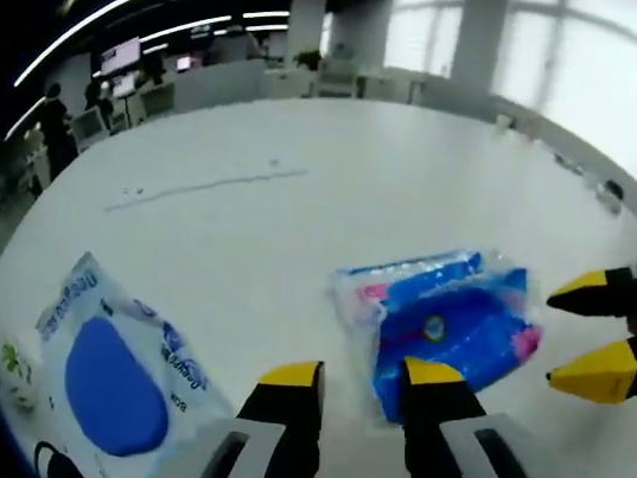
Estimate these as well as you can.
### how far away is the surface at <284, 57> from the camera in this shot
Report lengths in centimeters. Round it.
approx. 410 centimeters

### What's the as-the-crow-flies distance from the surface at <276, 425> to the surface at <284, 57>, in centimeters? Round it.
approx. 555 centimeters

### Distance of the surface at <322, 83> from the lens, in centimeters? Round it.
approx. 258 centimeters

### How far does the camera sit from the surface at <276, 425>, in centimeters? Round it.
approx. 6 centimeters

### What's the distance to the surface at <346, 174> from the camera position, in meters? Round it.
approx. 0.31 meters

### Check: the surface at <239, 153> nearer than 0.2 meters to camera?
no

